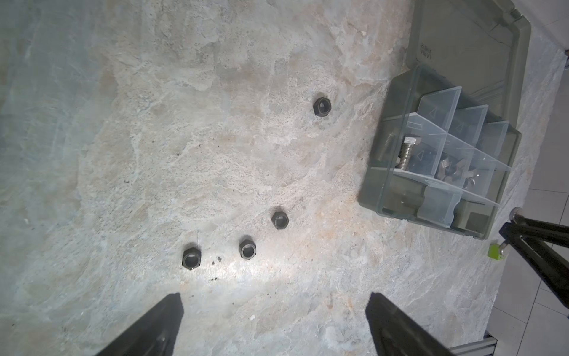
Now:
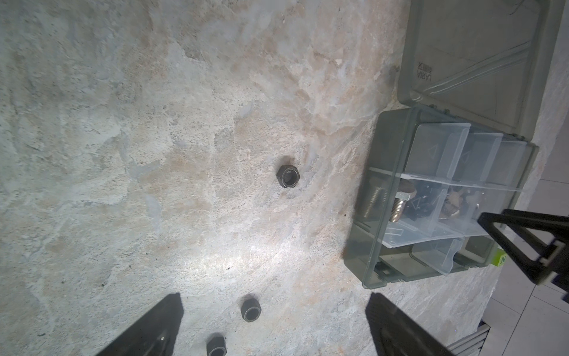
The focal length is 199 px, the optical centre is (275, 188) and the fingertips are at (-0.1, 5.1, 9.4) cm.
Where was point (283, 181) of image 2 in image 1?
[318, 106]
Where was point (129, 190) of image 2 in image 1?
[213, 83]
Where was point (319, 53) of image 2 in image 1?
[351, 24]
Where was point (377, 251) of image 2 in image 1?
[389, 179]
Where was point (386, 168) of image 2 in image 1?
[397, 114]
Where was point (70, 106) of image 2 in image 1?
[193, 14]
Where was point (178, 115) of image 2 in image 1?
[255, 39]
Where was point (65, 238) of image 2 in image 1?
[164, 106]
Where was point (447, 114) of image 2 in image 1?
[444, 79]
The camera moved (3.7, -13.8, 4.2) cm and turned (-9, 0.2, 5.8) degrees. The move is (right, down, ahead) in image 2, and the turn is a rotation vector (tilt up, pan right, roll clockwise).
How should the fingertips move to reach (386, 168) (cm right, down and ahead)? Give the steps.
In image 1: (397, 114)
Lens distortion: small
With the camera's turn undone = (397, 114) rotated by (9, -0.2, -5.8) degrees = (395, 63)
Parallax in y = 63 - 168 = -105 px
Pixels from centre = 63 - 188 = -125 px
Depth = (focal length * move down - pixels from centre * move ahead) / parallax = (199 * (-13.8) - (-125) * 4.2) / (-105) = (-2746.2 - (-525)) / (-105) = -2221.2 / (-105) = 21.2 cm
Right of the camera ~ 12.0 cm
Down from the camera ~ -2.0 cm
From the fingertips = (right, down, depth) - fingertips = (12.0, -2.0, 21.2) - (-0.1, 5.1, 9.4) = (12.1, -7.1, 11.8) cm
Would closing now pinch that exact spot? no
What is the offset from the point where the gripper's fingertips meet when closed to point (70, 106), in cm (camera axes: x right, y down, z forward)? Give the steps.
In image 1: (193, 14)
Lens distortion: small, but non-square pixels can throw off triangulation
Depth by eye ~ 13.8 cm
Right of the camera ~ -14.2 cm
Down from the camera ~ -5.4 cm
From the fingertips = (right, down, depth) - fingertips = (-14.2, -5.4, 13.8) - (-0.1, 5.1, 9.4) = (-14.1, -10.5, 4.4) cm
Would closing now pinch that exact spot? no
